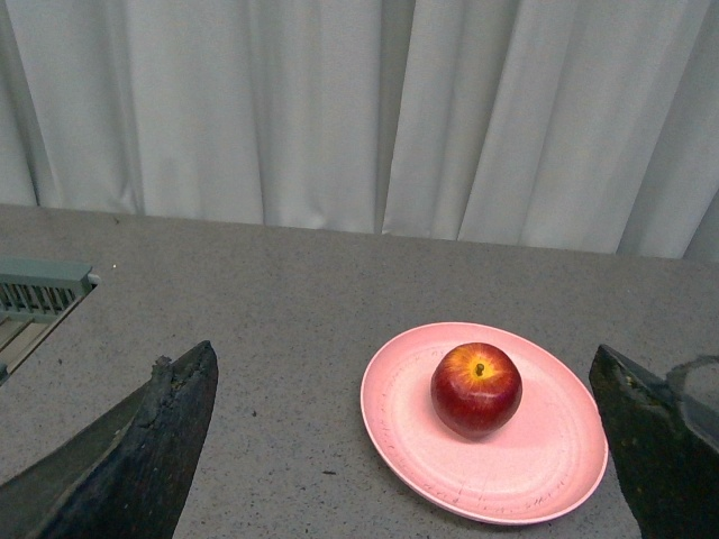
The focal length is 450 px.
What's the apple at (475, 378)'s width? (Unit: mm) Somewhere near 82 mm.
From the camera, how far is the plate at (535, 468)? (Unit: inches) Depth: 15 in.
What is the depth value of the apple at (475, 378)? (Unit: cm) Maybe 39 cm.
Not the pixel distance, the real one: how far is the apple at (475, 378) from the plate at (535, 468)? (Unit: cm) That's roughly 10 cm.
